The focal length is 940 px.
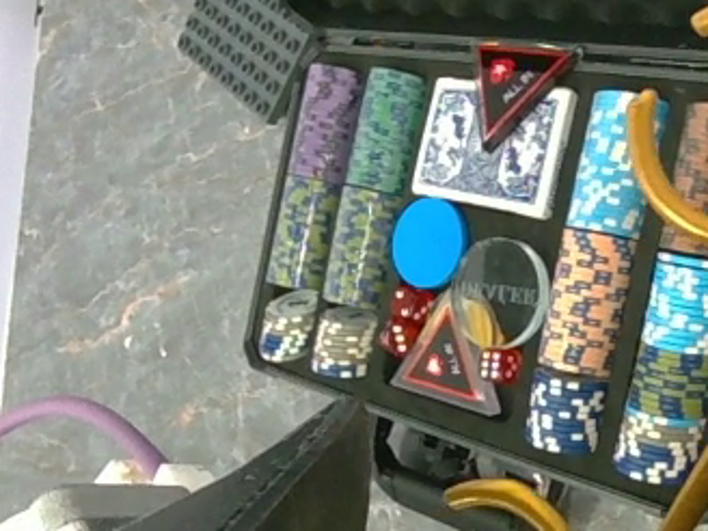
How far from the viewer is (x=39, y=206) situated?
36.15 inches

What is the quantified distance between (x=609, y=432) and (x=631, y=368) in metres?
0.033

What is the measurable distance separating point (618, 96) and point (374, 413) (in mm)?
229

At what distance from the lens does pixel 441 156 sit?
1.696ft

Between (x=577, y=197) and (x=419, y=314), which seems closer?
(x=577, y=197)

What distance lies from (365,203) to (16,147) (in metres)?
0.529

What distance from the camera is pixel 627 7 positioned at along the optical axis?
1.461 feet

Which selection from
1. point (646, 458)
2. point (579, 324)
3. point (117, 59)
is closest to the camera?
point (646, 458)

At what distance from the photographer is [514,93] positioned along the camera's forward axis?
0.478 meters

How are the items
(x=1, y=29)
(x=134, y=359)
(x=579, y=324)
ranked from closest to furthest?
(x=579, y=324)
(x=134, y=359)
(x=1, y=29)

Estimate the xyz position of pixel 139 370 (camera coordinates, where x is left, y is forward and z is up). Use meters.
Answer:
(0.164, 0.792, -0.084)

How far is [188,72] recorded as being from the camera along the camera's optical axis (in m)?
0.788

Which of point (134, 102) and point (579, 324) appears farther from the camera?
point (134, 102)

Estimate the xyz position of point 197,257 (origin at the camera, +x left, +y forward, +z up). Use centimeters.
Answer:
(11.3, 75.5, 0.5)

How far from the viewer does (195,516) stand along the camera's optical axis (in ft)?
0.329

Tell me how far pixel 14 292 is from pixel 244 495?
879 mm

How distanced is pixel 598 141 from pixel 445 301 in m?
0.125

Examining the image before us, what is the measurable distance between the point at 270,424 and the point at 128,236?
231 mm

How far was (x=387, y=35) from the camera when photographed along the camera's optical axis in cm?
55.6

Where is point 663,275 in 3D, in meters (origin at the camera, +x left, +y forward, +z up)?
(-0.139, 0.404, -0.004)

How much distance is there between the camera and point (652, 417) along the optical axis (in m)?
0.402

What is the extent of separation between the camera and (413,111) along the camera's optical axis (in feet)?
1.761
